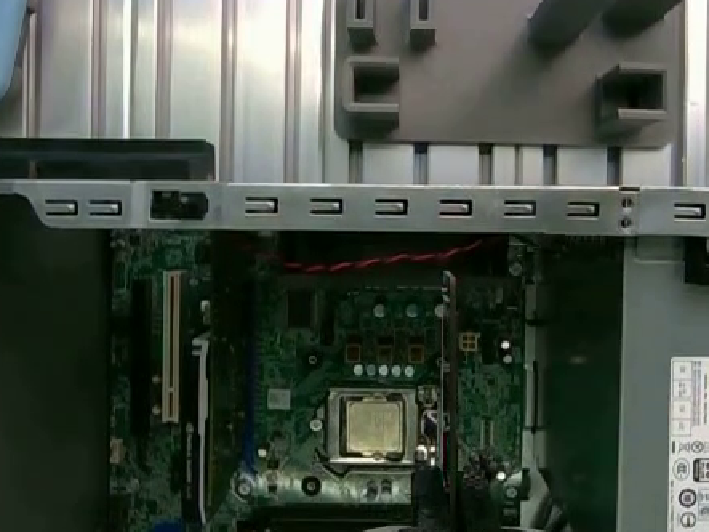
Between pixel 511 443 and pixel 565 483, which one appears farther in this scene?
pixel 511 443

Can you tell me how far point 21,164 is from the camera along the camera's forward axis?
9.53 inches

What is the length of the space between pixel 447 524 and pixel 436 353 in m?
0.24

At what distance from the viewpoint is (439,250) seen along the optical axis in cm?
22.5

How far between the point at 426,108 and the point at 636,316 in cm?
19.7

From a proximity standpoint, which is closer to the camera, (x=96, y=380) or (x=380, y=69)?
(x=380, y=69)

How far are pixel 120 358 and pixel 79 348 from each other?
37 millimetres

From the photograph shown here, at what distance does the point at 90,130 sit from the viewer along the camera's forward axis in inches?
15.46

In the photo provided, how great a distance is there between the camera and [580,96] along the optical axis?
1.213 feet

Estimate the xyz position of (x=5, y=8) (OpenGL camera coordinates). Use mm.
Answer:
(-193, 143, -361)

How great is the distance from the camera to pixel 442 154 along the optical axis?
0.38 m

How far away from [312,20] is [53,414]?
258mm

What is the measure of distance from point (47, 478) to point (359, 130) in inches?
9.44

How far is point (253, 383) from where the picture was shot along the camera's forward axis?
0.38m

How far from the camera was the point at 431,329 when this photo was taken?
1.217ft

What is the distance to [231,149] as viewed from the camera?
1.275 ft

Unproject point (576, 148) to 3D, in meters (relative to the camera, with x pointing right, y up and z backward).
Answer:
(0.136, 0.072, -0.375)

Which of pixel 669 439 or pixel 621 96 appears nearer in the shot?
pixel 669 439

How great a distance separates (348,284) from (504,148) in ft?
0.41

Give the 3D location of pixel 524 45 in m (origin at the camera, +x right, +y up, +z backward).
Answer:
(0.102, 0.133, -0.370)

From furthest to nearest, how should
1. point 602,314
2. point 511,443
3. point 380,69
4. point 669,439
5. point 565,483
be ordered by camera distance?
point 511,443 → point 380,69 → point 565,483 → point 602,314 → point 669,439

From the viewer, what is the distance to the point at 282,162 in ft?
1.27

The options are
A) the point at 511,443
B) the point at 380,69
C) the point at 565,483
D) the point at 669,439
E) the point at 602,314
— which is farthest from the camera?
the point at 511,443
